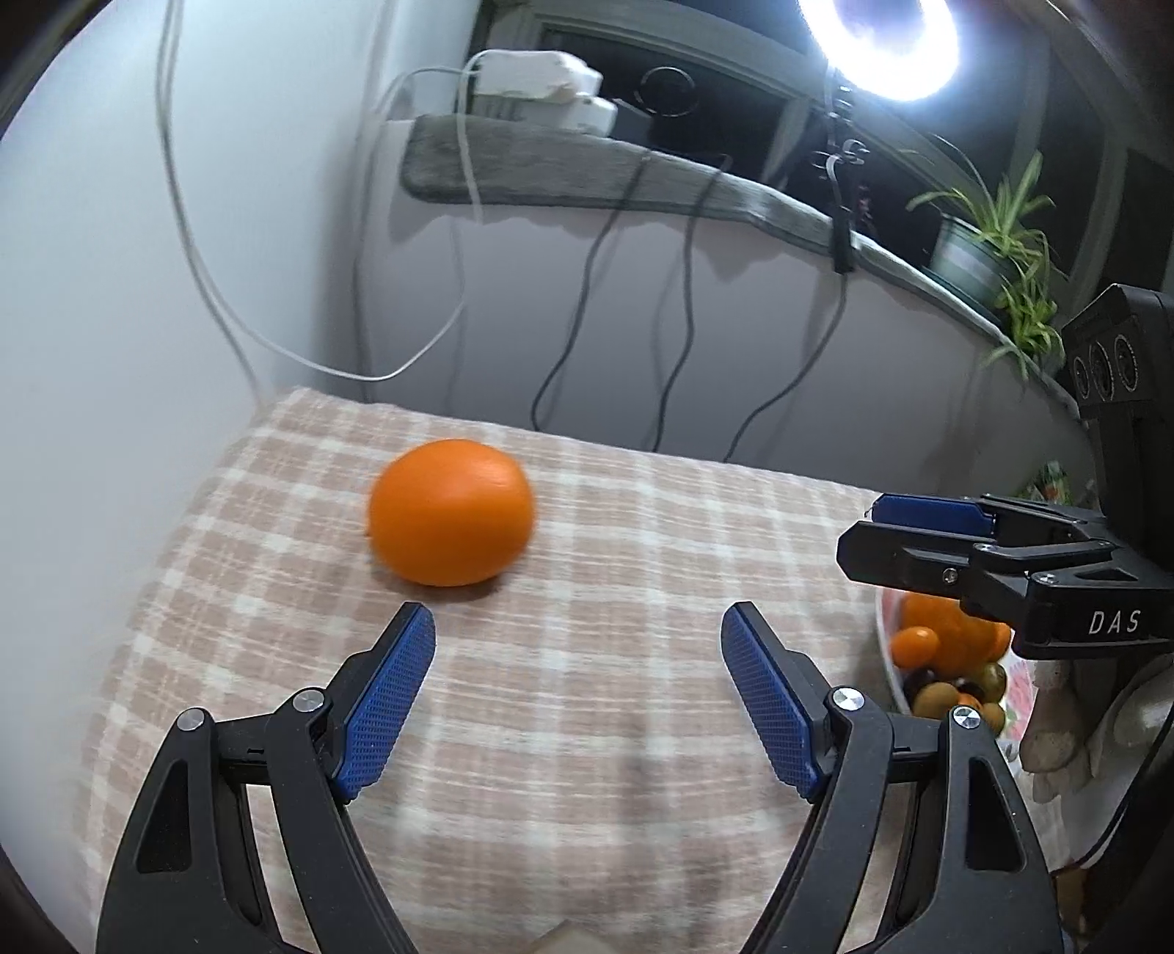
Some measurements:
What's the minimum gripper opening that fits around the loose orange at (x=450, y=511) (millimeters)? Edge to edge, the loose orange at (x=450, y=511) spans 73 millimeters.
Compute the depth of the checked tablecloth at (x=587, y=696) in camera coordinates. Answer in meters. The z-distance from the camera to the checked tablecloth at (x=587, y=696) is 0.179 meters.
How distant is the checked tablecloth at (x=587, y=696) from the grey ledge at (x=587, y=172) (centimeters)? The grey ledge at (x=587, y=172) and the checked tablecloth at (x=587, y=696) are 38.5 centimeters apart.
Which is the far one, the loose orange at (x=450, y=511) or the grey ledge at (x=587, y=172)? For the loose orange at (x=450, y=511) versus the grey ledge at (x=587, y=172), the deeper object is the grey ledge.
